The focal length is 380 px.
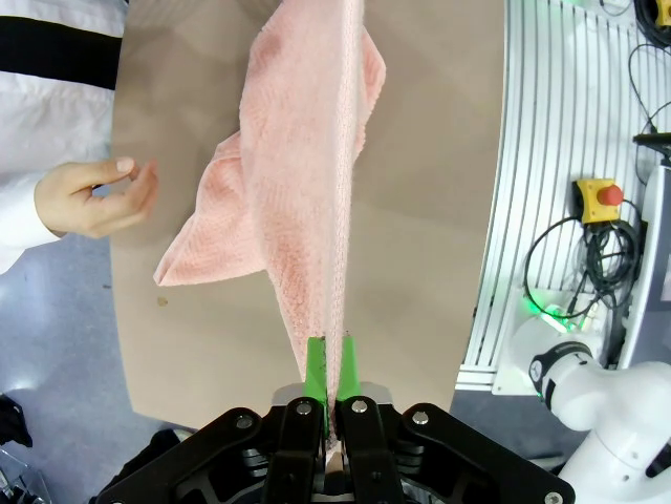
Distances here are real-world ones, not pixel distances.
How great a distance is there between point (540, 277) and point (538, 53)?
1.437ft

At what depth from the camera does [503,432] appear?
160.6 cm

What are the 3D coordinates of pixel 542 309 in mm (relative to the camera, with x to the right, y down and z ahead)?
(413, 102, 673)

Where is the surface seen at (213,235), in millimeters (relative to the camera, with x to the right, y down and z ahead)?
(-181, -33, 549)

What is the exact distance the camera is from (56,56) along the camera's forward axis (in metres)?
0.357

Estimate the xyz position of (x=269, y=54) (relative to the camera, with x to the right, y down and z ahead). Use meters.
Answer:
(-0.077, -0.244, 0.407)

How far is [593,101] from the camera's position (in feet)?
1.913

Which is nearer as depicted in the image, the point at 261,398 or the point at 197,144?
the point at 197,144

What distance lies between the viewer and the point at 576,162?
24.28 inches

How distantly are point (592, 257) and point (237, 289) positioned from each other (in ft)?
2.187

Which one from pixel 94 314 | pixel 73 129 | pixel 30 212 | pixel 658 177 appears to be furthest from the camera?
pixel 94 314

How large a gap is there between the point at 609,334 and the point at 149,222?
0.944 m

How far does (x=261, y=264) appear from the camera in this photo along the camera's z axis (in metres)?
0.552

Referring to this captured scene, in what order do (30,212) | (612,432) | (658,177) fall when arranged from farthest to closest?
(658,177) > (612,432) > (30,212)

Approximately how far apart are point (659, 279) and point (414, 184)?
604 mm

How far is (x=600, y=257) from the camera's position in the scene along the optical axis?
0.636 metres

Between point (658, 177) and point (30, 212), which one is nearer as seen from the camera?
point (30, 212)

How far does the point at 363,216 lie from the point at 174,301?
330mm

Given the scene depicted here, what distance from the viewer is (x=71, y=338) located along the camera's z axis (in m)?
1.638

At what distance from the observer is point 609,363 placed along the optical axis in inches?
27.43

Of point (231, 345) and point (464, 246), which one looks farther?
point (231, 345)

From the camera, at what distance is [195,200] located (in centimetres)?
54.0

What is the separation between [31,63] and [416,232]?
1.905 ft
